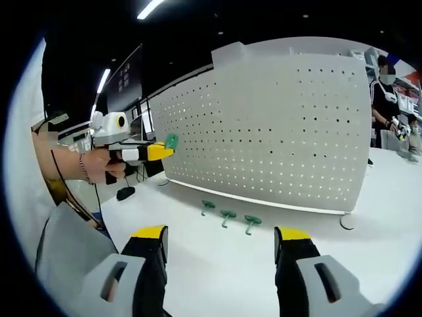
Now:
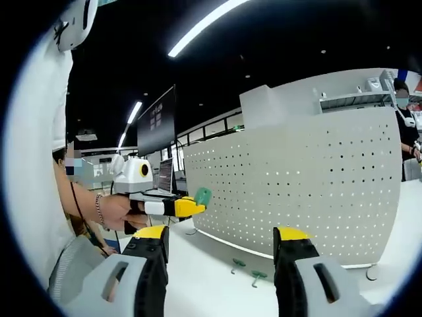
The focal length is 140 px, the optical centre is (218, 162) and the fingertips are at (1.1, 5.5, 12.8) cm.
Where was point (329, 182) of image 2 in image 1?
[299, 129]
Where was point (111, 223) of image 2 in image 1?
[94, 176]
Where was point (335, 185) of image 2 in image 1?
[306, 132]
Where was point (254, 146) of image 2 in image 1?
[223, 92]
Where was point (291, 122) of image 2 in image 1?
[259, 61]
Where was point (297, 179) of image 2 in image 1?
[267, 125]
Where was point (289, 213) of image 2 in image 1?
[262, 160]
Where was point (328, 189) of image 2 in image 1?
[299, 137]
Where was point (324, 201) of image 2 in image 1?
[296, 148]
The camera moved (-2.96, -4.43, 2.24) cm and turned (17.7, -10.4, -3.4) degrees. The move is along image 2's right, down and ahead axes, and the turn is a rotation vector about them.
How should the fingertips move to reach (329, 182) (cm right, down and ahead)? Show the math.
In image 1: (299, 129)
Lens distortion: too large to triangulate
Estimated depth ≈ 21.9 cm
Right of the camera ≈ 22.8 cm
Down from the camera ≈ 4.2 cm
Offset = (right, down, depth) - fingertips = (22.8, 4.2, 21.9) - (1.1, 5.5, 12.8) = (21.7, -1.3, 9.1) cm
Between the fingers? no
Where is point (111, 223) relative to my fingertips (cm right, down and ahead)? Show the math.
In image 1: (94, 176)
Lens distortion: too large to triangulate
Estimated depth ≈ 19.2 cm
Right of the camera ≈ -20.9 cm
Down from the camera ≈ 11.9 cm
Offset = (right, down, depth) - fingertips = (-20.9, 11.9, 19.2) - (1.1, 5.5, 12.8) = (-22.0, 6.4, 6.4) cm
Between the fingers? no
